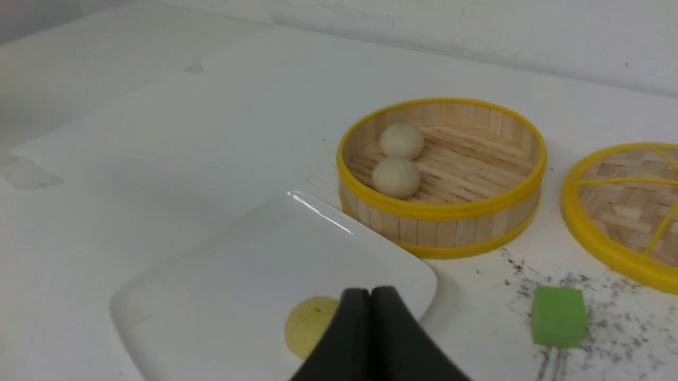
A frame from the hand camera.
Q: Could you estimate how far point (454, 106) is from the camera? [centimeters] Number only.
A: 59.5
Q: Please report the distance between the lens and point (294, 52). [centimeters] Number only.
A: 94.0
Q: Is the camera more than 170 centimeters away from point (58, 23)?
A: No
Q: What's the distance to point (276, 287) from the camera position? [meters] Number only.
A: 0.458
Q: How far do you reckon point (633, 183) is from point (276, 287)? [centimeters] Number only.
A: 36.9
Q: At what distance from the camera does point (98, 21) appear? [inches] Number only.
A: 49.1
